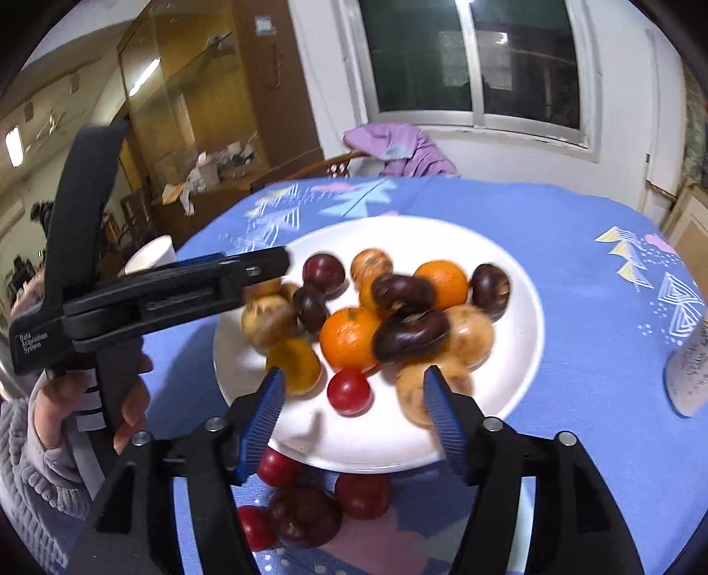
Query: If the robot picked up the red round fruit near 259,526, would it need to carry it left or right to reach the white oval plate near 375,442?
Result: Right
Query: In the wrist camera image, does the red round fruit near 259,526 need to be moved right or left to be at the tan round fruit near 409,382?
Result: Right
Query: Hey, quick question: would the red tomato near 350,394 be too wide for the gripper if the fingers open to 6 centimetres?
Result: Nope
